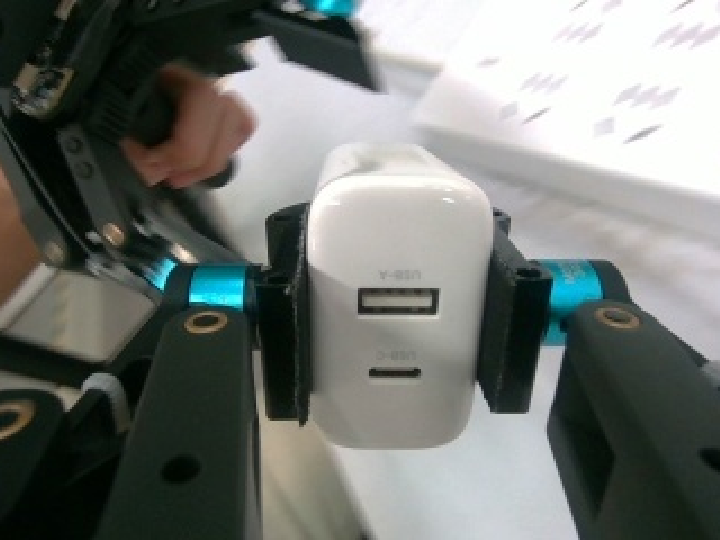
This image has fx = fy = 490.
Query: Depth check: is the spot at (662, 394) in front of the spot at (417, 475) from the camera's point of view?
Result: yes
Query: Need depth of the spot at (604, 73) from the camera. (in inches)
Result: The camera is 7 inches from the spot at (604, 73).
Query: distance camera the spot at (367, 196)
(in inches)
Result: I'd say 3 inches.
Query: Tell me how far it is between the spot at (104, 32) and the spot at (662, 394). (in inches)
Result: Around 7 inches.
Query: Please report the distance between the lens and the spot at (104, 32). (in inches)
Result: Roughly 6 inches from the viewpoint.
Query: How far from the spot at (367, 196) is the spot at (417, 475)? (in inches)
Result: It's about 6 inches.
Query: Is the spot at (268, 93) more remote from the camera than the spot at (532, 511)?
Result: yes
